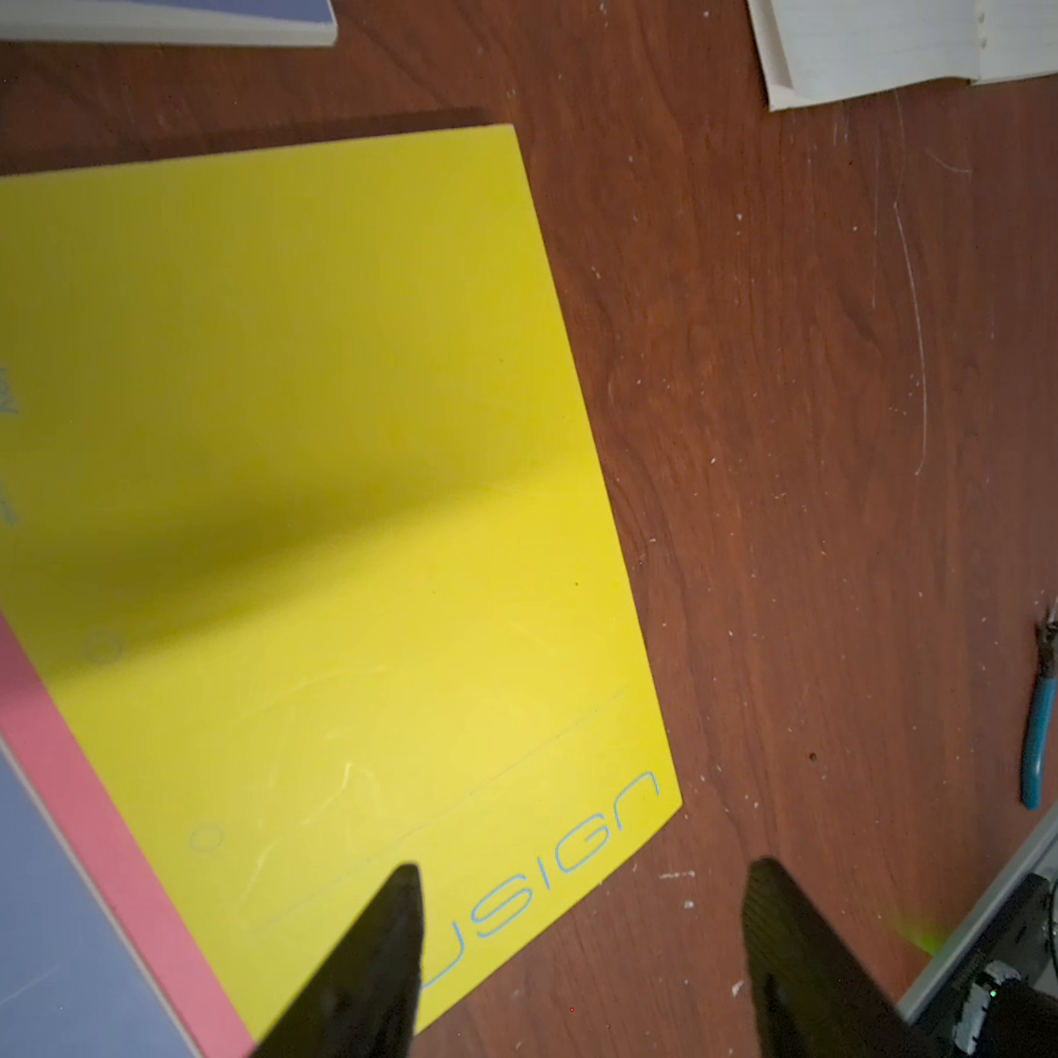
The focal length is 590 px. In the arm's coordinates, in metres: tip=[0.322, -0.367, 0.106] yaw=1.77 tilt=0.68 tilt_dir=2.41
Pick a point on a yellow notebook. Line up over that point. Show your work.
Yellow notebook: at (190, 406)
Spot straight below the gripper: (431, 708)
Error right in the picture: about -0.051 m
Error up in the picture: about 0.076 m
Picture right, in the arm's axes = (cos(yaw), sin(yaw)) = (cos(1.77), sin(1.77)) = (-0.198, 0.980)
Picture up, in the arm's axes = (-sin(yaw), cos(yaw)) = (-0.980, -0.198)
Move = error right * picture right + error up * picture up = -0.051 * (-0.198, 0.980) + 0.076 * (-0.980, -0.198) = (-0.064, -0.065) m
Goal = tip + move = (0.322, -0.367) + (-0.064, -0.065) = (0.258, -0.432) m
Length of the move = sqrt((-0.064)^2 + (-0.065)^2) = 0.091 m
Lined up before the move (within 0.02 m)? 0.091 >= 0.02, so no
